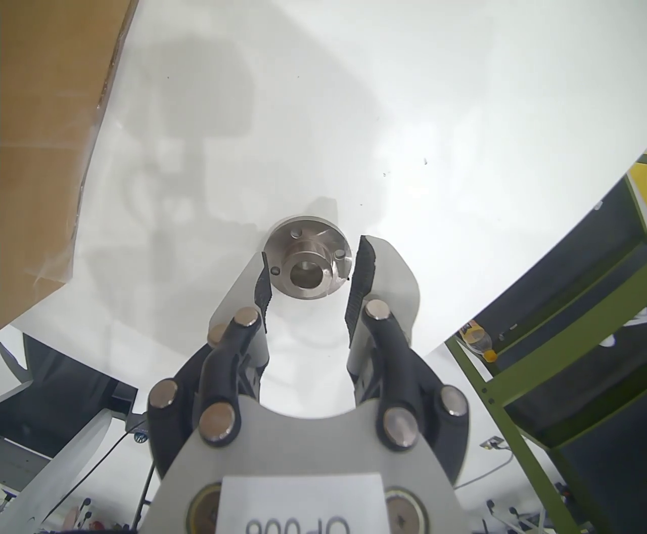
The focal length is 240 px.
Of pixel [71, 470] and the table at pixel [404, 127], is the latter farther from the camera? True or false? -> false
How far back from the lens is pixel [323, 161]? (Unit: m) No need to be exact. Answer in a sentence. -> The estimated depth of pixel [323, 161] from the camera is 0.13 m.
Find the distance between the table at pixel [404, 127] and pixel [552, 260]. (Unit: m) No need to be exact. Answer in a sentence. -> Between the table at pixel [404, 127] and pixel [552, 260], the distance is 0.91 m.
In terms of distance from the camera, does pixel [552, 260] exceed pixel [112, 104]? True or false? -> true
